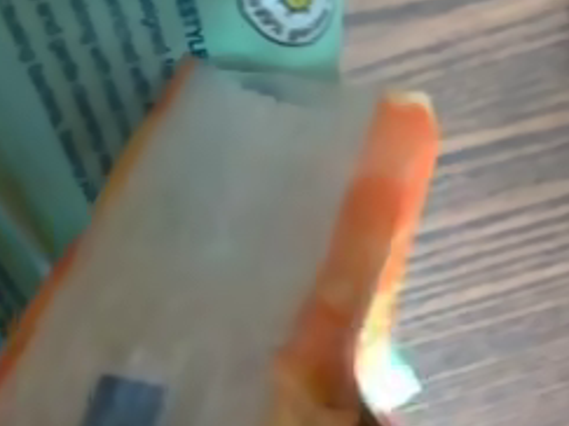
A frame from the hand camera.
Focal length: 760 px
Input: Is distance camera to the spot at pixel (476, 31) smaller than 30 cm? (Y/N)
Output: Y
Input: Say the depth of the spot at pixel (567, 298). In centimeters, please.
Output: 16.4 cm or so.
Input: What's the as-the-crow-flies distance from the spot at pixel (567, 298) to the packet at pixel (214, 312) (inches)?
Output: Straight line: 4.5 in.
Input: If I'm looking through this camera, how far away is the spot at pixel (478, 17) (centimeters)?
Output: 11.5 cm or so.
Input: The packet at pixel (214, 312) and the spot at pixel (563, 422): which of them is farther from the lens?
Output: It would be the spot at pixel (563, 422).
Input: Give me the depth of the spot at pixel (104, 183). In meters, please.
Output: Its depth is about 0.078 m.
